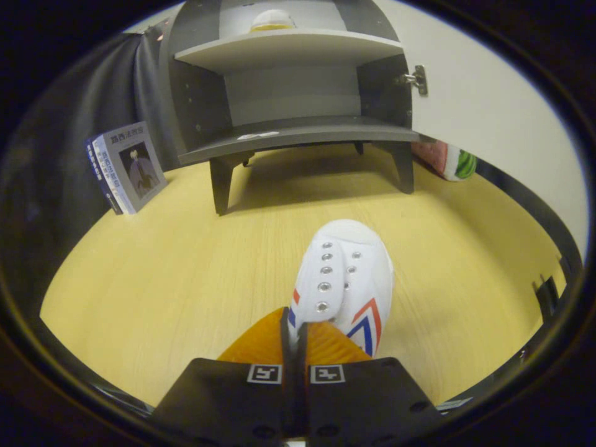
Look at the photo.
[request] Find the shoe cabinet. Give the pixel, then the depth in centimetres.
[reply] (x=292, y=93), 41.4 cm
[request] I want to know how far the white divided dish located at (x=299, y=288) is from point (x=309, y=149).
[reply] I can't spot any white divided dish.
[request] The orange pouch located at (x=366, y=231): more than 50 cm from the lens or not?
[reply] I'd need a view that shows the orange pouch, and this one doesn't.
